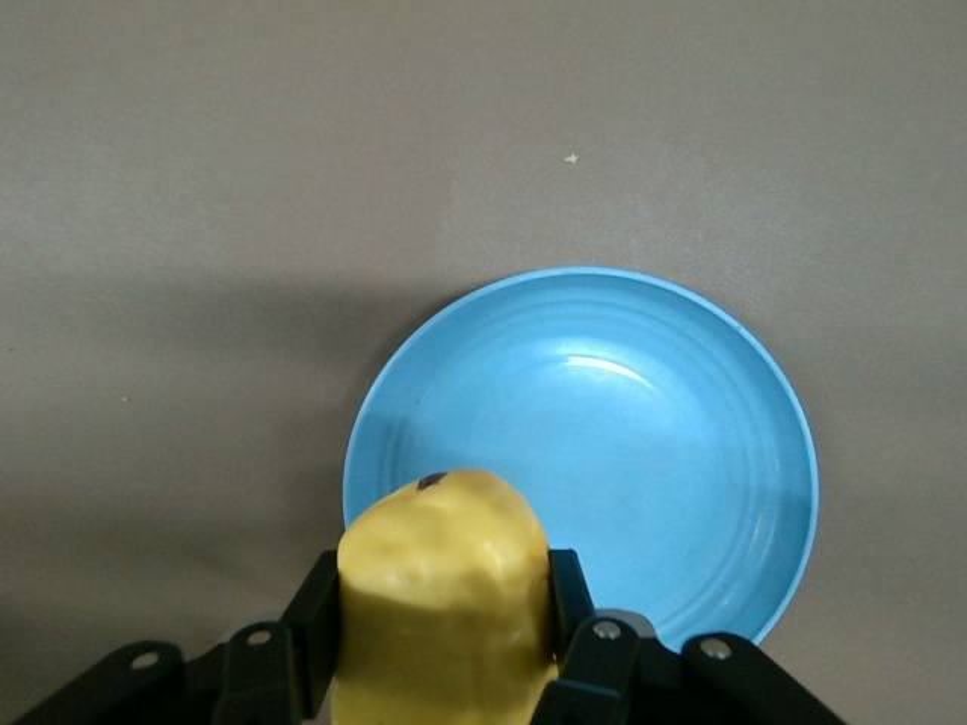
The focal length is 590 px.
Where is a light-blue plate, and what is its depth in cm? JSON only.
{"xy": [645, 423], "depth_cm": 25.5}
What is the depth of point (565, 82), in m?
0.243
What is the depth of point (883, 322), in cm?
25.0
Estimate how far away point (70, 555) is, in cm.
28.3
